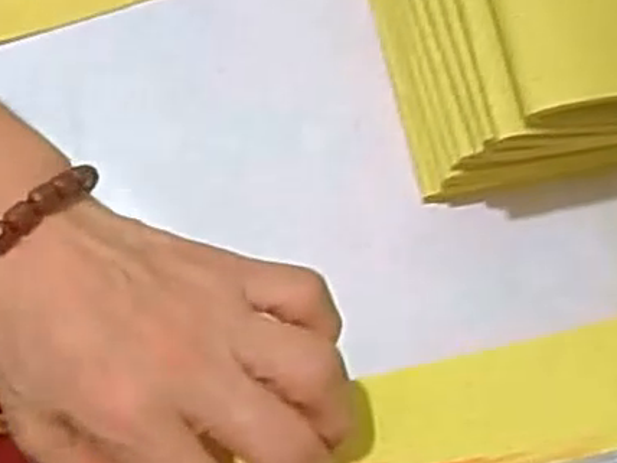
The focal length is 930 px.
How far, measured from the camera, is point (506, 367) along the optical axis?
317 millimetres

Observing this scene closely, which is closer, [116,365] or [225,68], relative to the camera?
[116,365]

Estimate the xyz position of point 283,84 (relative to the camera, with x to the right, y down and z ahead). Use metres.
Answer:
(-0.014, -0.078, 0.490)

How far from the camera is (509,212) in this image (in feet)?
1.569

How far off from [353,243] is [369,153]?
0.047m

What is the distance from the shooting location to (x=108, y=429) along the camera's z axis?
0.250 metres

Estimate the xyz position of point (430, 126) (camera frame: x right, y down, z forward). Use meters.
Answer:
(0.058, -0.050, 0.447)

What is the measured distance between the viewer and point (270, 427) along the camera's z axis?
10.10 inches

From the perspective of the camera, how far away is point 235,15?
0.500m

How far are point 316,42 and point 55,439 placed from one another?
0.959ft

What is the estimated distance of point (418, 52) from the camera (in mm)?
452

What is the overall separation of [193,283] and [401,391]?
0.084 m

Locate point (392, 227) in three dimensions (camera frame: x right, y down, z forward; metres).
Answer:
(0.042, -0.002, 0.474)

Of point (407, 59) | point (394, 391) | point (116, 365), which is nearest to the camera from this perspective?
point (116, 365)

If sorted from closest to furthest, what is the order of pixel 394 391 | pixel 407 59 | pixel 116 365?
pixel 116 365 < pixel 394 391 < pixel 407 59

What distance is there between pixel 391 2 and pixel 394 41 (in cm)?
2.0

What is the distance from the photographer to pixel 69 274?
265mm

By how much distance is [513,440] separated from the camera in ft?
1.020

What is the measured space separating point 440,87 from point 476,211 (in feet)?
0.239

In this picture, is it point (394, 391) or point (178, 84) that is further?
point (178, 84)

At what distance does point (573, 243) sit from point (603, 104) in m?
0.113

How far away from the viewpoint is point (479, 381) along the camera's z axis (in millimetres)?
315
